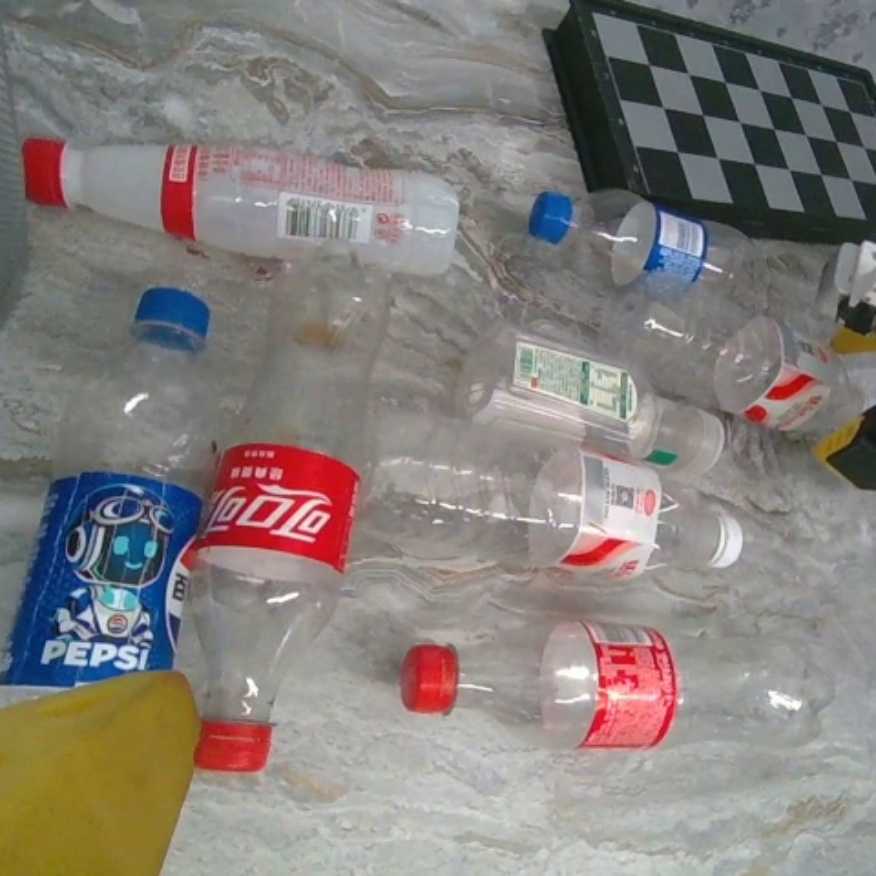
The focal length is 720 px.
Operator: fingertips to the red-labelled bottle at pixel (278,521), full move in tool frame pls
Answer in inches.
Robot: Left: 4.4 inches, then down: 3.3 inches, then forward: 7.1 inches.
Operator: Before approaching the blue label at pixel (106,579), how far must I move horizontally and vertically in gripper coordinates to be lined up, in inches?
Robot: Left: 6.4 inches, then down: 3.4 inches.
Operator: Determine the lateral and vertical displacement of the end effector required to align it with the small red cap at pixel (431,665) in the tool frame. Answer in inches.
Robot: Left: 2.0 inches, then down: 6.2 inches.
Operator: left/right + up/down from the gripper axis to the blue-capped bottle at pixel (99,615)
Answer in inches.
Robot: Left: 6.4 inches, then down: 3.8 inches.
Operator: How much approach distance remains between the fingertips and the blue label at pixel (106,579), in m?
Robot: Around 0.142 meters.
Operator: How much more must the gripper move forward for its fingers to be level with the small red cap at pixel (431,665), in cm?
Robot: Around 17.7 centimeters.
